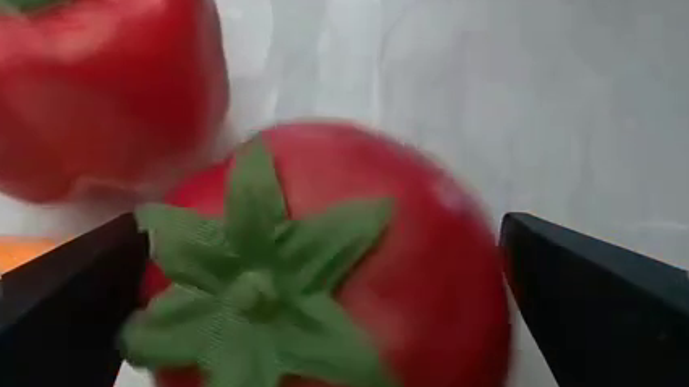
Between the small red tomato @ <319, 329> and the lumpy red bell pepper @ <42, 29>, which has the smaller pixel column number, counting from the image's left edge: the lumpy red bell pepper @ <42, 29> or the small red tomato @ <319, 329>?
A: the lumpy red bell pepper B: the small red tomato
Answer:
A
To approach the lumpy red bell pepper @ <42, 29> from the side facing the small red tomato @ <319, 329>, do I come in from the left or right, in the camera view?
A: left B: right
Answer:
B
